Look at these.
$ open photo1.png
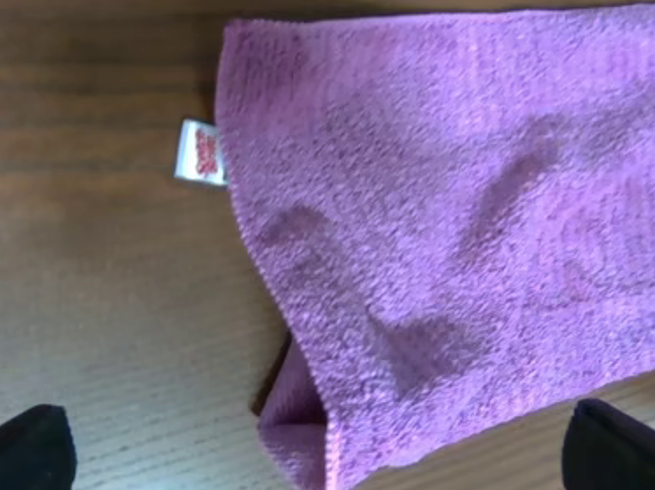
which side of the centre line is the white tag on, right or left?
left
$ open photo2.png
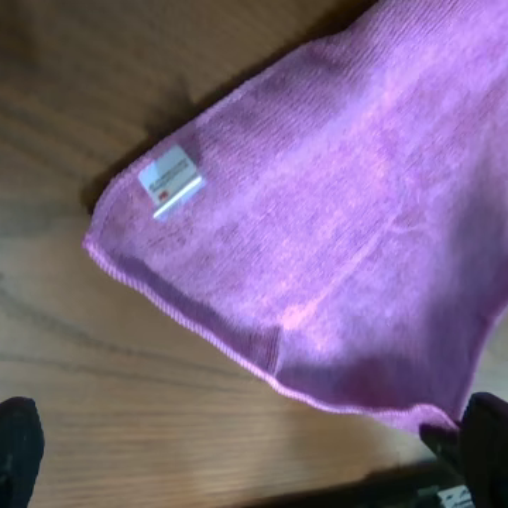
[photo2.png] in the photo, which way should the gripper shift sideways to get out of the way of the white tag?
right
